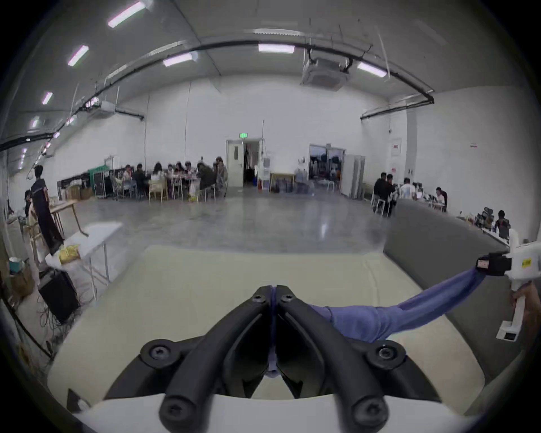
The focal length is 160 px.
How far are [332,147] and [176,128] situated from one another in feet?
22.819

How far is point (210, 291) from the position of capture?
2.431 feet

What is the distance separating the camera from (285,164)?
6.410 metres

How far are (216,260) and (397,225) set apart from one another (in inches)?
53.47

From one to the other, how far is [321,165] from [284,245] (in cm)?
549.6

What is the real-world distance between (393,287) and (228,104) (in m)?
7.425

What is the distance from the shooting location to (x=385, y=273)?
0.883 m

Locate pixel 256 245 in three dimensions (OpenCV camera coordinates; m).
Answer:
(-0.202, 0.405, 2.256)

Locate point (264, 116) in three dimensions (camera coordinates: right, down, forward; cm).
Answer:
(-24.6, -410.3, 575.7)

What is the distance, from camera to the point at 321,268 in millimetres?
978

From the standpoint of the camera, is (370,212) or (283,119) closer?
(370,212)

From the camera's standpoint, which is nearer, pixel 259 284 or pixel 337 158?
pixel 259 284

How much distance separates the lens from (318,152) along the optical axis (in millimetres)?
6387

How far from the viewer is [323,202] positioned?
16.696 feet

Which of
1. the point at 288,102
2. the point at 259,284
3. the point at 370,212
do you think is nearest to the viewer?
the point at 259,284

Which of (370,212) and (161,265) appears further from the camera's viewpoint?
(370,212)

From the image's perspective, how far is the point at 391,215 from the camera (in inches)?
160.28

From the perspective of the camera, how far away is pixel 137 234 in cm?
217.4

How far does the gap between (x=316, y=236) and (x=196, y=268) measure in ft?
6.999

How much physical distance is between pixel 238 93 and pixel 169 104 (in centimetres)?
326.8

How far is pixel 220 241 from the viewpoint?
2296mm

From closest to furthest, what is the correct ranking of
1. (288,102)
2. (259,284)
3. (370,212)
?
(259,284) → (370,212) → (288,102)

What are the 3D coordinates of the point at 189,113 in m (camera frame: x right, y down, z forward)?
(-3.527, -4.525, 5.465)
